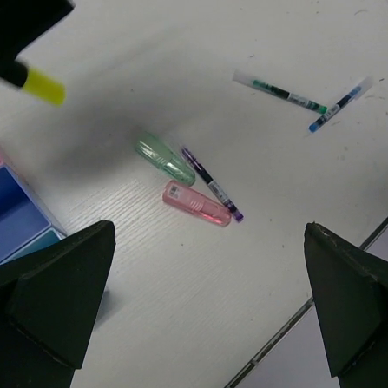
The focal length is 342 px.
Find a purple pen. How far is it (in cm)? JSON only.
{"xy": [211, 184], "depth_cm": 41.5}
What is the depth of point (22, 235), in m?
0.359
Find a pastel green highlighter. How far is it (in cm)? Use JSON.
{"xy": [164, 158], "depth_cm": 40.8}
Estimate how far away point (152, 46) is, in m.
0.461
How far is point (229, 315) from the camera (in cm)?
38.4
